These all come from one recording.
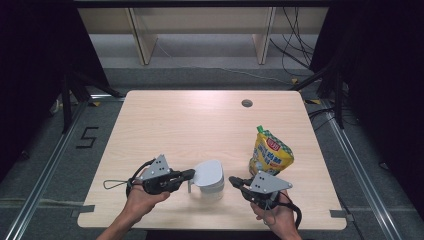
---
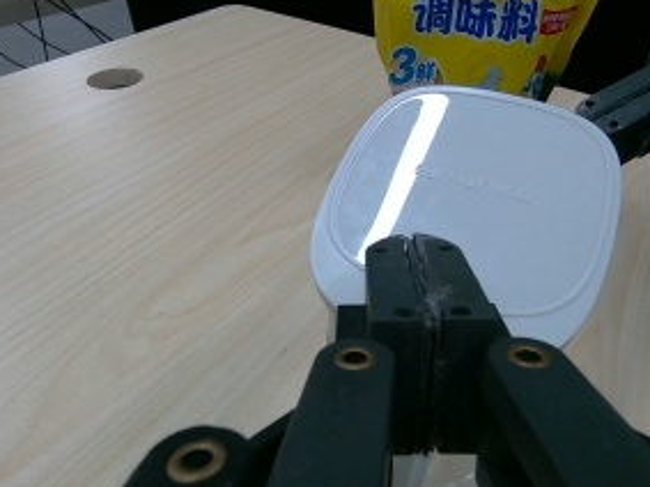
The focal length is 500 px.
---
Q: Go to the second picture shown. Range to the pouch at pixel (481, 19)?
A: 0.259 metres
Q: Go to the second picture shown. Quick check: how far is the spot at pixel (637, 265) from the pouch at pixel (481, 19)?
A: 0.173 metres
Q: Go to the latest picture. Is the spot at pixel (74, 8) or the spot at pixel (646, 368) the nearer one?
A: The spot at pixel (646, 368)
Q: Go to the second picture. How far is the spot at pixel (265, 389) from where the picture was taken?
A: 0.229 metres
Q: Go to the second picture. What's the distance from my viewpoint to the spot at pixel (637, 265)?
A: 0.287 metres
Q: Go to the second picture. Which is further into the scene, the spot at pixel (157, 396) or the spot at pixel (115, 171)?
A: The spot at pixel (115, 171)
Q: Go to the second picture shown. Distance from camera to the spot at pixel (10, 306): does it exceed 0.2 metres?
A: Yes
